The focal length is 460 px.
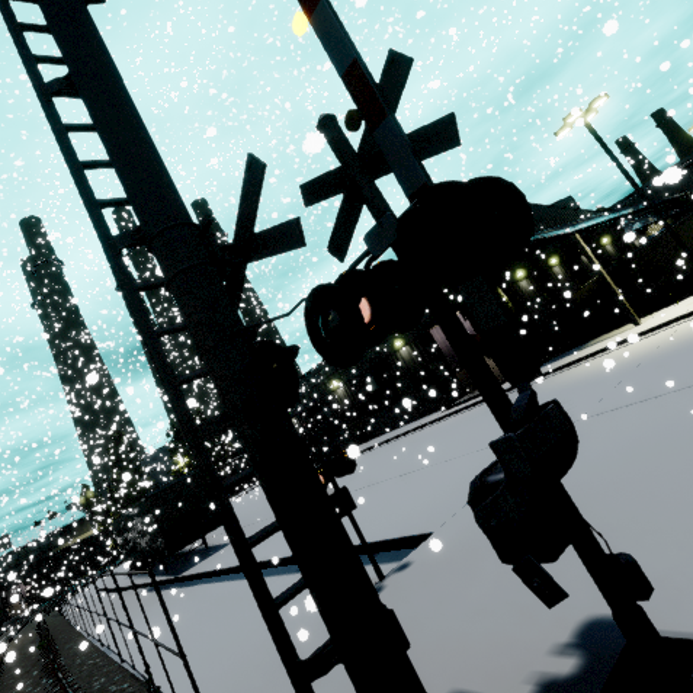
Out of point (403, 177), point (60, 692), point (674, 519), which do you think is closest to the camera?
point (403, 177)

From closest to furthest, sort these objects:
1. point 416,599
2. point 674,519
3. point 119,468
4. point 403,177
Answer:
point 403,177, point 674,519, point 416,599, point 119,468

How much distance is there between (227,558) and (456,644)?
49.0 ft

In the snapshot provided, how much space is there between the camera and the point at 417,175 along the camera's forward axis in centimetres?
378

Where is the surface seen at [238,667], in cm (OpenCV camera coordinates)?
(-184, 532, 797)

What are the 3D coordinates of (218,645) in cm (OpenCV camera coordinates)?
(-262, 597, 951)

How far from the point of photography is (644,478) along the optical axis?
698 cm

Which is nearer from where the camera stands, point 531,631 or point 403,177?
point 403,177

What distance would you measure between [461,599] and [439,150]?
5.31 meters

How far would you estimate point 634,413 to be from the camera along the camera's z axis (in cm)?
1021

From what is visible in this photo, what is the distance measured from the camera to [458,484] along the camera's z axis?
11634 millimetres

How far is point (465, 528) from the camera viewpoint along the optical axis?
8.52 m

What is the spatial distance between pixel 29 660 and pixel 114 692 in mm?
13170

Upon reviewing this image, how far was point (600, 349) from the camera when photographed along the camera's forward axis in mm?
22477

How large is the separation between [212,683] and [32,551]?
71136mm

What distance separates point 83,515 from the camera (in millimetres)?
67079

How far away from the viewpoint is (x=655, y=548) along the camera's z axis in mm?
5226

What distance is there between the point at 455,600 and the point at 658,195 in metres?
71.6

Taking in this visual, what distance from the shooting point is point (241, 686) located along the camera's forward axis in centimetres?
722

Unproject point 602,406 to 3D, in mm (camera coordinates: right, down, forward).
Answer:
(6734, 1530, 13367)

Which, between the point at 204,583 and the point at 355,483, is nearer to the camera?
the point at 204,583

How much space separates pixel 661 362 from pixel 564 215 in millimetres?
28452

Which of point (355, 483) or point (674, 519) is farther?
point (355, 483)
